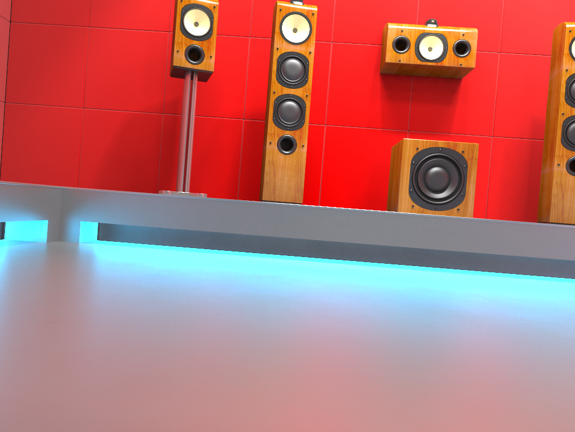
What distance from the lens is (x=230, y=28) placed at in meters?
3.04

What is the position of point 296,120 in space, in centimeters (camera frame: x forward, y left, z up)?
(248, -4, 47)

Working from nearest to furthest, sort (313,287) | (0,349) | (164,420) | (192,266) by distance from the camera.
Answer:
(164,420) < (0,349) < (313,287) < (192,266)

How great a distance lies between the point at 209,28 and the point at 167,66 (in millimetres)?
643

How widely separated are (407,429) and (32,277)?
3.68ft

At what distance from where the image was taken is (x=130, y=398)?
0.58m

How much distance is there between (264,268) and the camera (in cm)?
190

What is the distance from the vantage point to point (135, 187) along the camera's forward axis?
308 cm

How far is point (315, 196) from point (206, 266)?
4.41 ft

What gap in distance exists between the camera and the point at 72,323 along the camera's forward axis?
2.94 ft

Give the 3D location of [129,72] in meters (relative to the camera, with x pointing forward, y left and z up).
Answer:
(3.07, 0.97, 0.88)

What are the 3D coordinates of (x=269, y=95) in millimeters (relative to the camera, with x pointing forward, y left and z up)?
(2529, 93, 612)

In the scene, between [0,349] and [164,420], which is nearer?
[164,420]

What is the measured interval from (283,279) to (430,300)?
47 cm

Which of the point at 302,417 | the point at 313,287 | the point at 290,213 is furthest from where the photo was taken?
the point at 290,213

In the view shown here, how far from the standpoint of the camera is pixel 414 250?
7.94 feet

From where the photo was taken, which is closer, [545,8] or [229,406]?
[229,406]

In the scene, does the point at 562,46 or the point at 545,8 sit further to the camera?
the point at 545,8

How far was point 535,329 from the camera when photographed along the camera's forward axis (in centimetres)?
115

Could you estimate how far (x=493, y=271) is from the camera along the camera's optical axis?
2.41 metres

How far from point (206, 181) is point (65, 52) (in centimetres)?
119

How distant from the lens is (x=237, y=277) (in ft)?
5.25

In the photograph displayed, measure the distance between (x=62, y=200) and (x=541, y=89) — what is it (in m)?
2.72
